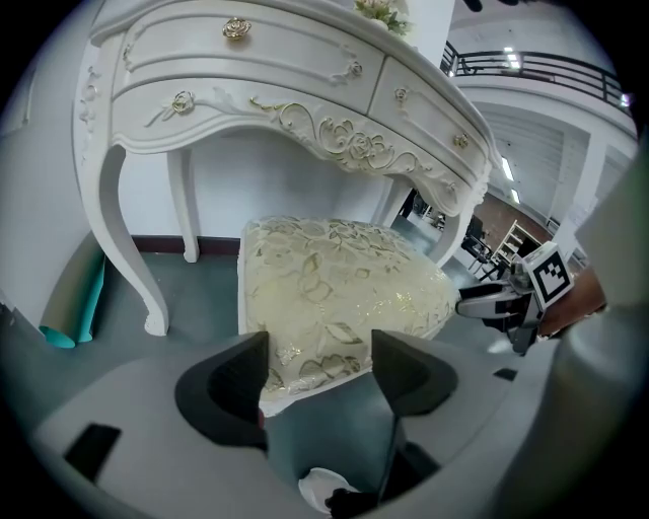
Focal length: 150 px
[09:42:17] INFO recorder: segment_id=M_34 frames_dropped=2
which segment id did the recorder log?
the recorder logged segment id M_34.

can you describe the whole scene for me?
an ornate white table with carved flowers and drawers stands against a white wall, with a cream floral padded seat in front of it. dark gripper fingers reach in from the bottom, and a rolled teal sheet sits on the floor at the left. on the right there's a device with a black and white square marker, and a larger room with a railed upper level behind it.

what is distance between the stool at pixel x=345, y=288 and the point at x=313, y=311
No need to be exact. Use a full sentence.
Going straight from the stool at pixel x=345, y=288 to the point at x=313, y=311 covers 3 cm.

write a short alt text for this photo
a gripper's view of a cream floral padded seat in front of an ornate white table with drawers.

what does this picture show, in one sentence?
it's a wide fisheye view past two dark gripper fingers toward a patterned cream seat and a white carved table in a large indoor space.

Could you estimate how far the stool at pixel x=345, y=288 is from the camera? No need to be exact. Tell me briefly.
The depth at the stool at pixel x=345, y=288 is 12 cm.

